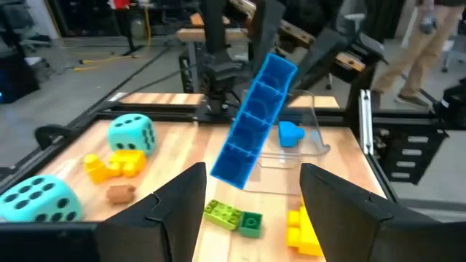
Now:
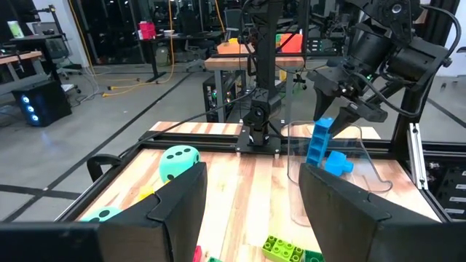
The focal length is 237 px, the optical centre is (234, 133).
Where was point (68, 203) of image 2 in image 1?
hidden
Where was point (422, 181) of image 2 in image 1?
[368, 146]
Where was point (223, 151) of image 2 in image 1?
[180, 120]
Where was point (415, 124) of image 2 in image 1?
[366, 90]
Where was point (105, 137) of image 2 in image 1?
[78, 113]
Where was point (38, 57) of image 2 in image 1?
out of view
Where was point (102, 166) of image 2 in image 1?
[51, 137]
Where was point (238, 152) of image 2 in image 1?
[195, 121]
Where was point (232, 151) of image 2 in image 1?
[189, 120]
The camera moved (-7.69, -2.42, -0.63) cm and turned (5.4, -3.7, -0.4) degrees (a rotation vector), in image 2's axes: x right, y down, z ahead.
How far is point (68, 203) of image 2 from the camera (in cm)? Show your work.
Match in image 1: hidden, so can't triangulate
Depth by eye ≈ 185.0 cm
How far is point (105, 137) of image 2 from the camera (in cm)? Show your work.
Match in image 1: (78, 113)
Lens distortion: small
With the camera's turn undone = (78, 113) rotated by (-5.4, 3.7, 0.4) degrees = (100, 135)
Parallax in x = 100 - 105 = -5 px, too small to triangulate
Depth by eye ≈ 281.6 cm
